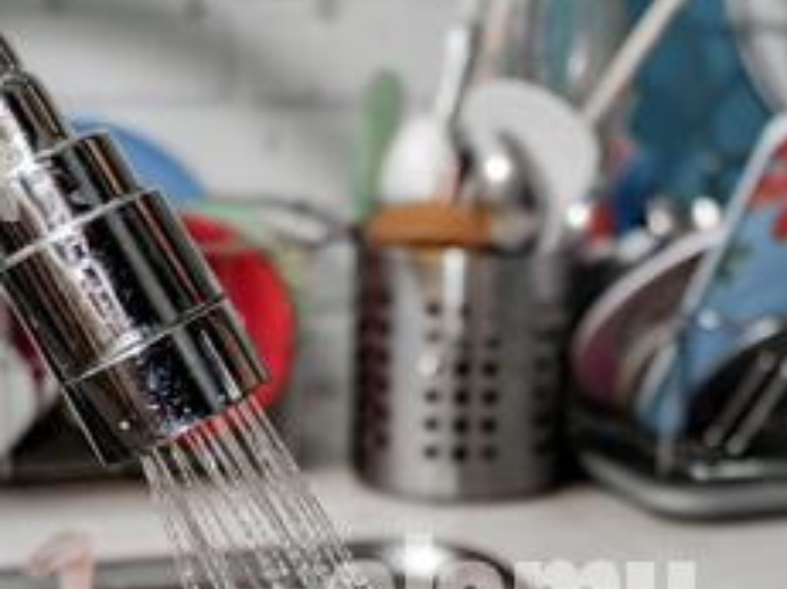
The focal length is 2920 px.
The distance between the camera and the utensil holder at (461, 372) comes out to 5 ft.
